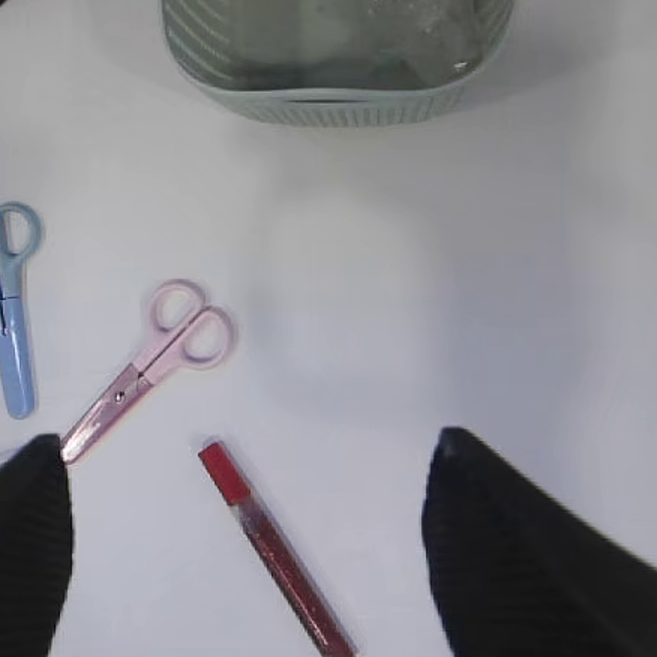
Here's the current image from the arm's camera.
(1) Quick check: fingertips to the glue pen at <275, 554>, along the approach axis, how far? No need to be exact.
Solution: 8 inches in the pointing direction.
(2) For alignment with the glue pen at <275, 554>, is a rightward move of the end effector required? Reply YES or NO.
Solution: YES.
